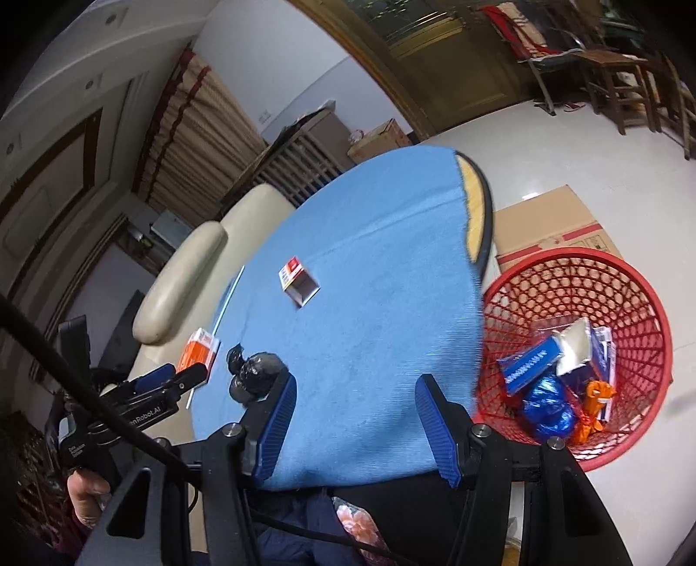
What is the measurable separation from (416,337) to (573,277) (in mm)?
209

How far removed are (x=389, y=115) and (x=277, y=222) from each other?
6.489 ft

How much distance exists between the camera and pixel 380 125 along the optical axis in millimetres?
2245

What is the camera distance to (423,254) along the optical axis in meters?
0.315

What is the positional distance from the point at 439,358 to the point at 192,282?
0.905 m

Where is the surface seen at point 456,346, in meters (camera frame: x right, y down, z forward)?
(0.094, 0.036, 0.226)

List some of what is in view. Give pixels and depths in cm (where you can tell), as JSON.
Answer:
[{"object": "flat cardboard box", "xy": [544, 227], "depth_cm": 40.5}, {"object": "red mesh basket", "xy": [644, 348]}, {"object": "black bag", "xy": [255, 370], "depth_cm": 35.1}]

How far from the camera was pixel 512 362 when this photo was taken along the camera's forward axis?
0.247m

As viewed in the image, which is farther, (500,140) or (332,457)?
(500,140)

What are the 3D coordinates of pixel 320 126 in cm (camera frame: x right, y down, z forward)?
(-28.7, -164.5, 203.2)

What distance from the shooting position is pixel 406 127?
7.361ft

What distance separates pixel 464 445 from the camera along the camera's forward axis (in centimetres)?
7.1

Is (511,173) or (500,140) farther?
(500,140)

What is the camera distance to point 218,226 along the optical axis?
936mm

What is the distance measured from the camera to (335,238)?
52.4 cm

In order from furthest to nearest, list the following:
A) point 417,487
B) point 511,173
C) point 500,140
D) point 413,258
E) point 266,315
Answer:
1. point 500,140
2. point 511,173
3. point 266,315
4. point 413,258
5. point 417,487

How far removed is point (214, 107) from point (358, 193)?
3116 mm

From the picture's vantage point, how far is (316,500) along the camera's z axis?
24.4 centimetres
